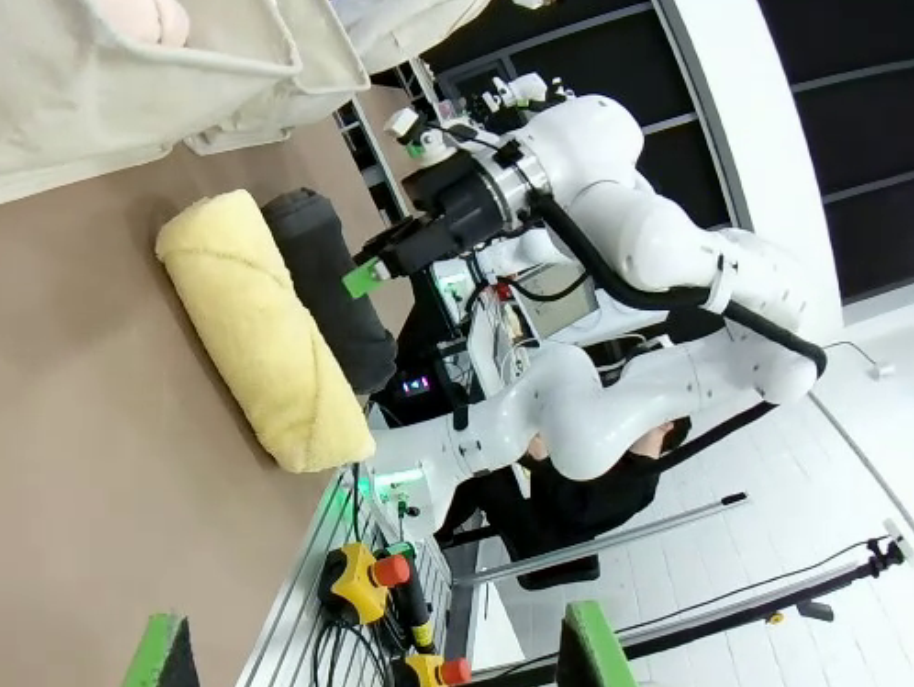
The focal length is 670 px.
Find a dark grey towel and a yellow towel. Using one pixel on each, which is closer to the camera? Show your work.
Dark grey towel: at (301, 217), depth: about 57.8 cm
Yellow towel: at (224, 263), depth: about 43.2 cm
Depths: 43.2 < 57.8
Closer: yellow towel
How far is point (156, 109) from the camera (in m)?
0.33
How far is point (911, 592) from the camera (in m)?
2.12
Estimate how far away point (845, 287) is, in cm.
369.9
